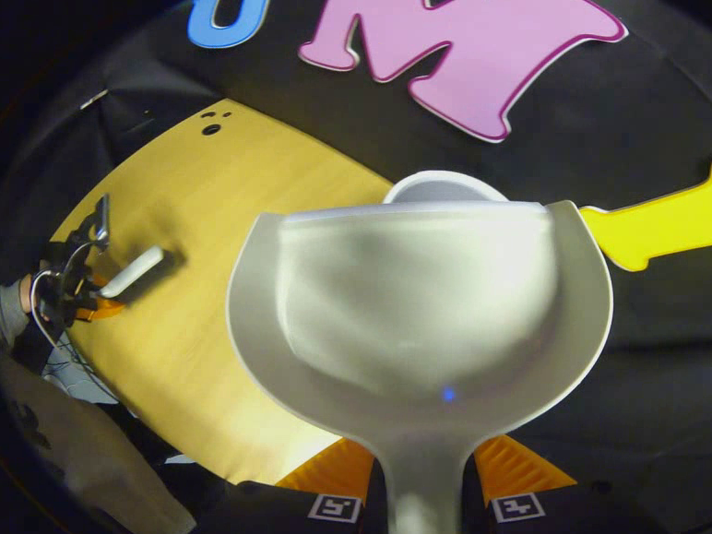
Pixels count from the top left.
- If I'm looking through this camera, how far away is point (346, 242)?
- Approximately 7.5 in.
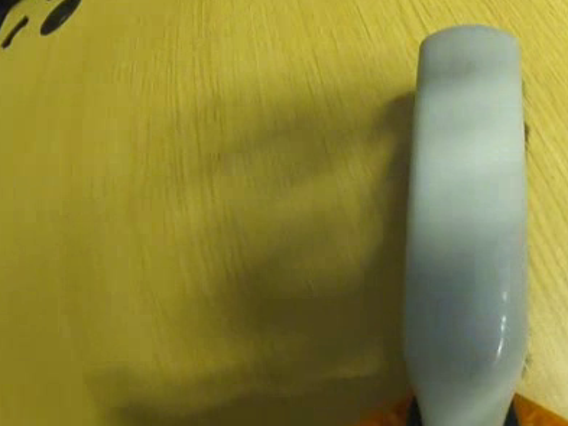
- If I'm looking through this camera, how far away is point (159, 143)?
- Approximately 9.6 in.
